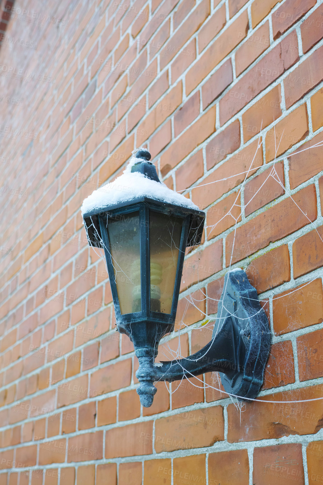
distance from camera to the lantern glass pane located at [126, 260]?
(A) 69 inches
(B) 42 inches
(C) 25 inches
(D) 114 inches
(B)
How far are the curved metal arm located at [224, 345] and the snow on lamp roof located at [133, 189] from each other?
(A) 5 inches
(B) 11 inches
(C) 2 inches
(B)
How long is the black wall lantern located at [158, 284] in reality?
(A) 6 inches
(B) 3 inches
(C) 14 inches
(C)
What size is the curved metal arm located at [224, 345] along its longest edge?
(A) 2 inches
(B) 5 inches
(C) 9 inches
(D) 1 inch
(C)
How long is it, the lantern glass pane located at [126, 260]?
(A) 2 inches
(B) 4 inches
(C) 5 inches
(C)
